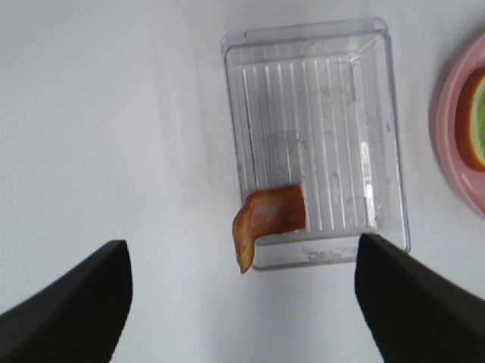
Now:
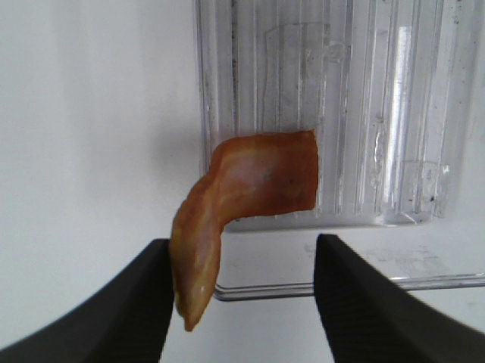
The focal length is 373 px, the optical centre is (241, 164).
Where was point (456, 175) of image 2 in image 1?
[386, 204]
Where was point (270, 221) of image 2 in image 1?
[281, 238]
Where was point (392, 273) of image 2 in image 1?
[345, 256]
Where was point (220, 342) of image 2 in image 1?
[260, 316]
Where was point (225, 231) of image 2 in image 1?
[256, 242]
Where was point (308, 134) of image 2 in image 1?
[296, 187]
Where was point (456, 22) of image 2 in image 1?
[367, 123]
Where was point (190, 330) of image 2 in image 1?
[243, 273]
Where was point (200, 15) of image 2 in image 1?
[234, 133]
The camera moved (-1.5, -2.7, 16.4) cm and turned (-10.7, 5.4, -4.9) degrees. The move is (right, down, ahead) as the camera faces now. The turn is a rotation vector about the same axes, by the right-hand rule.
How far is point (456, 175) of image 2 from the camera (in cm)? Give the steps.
In image 1: (386, 204)
Lens distortion: small
With the camera's turn undone = (386, 204) rotated by (10.7, -5.4, 4.9) degrees = (345, 144)
Parallax in x = 345 − 456 = -111 px
Pixels from centre = 345 − 241 = 104 px
Depth = (focal length × move right − pixels from centre × move ahead) / parallax = (373 × (-1.5) − 104 × 16.4) / (-111) = (-559.5 − 1705.6) / (-111) = -2265.1 / (-111) = 20.4 cm
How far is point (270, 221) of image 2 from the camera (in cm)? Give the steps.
In image 1: (281, 238)
Lens distortion: small
With the camera's turn undone = (281, 238) rotated by (10.7, -5.4, 4.9) degrees = (242, 169)
Parallax in y = 169 − 221 = -52 px
Pixels from centre = 169 − 164 = 5 px
Depth = (focal length × move down − pixels from centre × move ahead) / parallax = (373 × (-2.7) − 5 × 16.4) / (-52) = (-1007.1 − 82) / (-52) = -1089.1 / (-52) = 20.9 cm
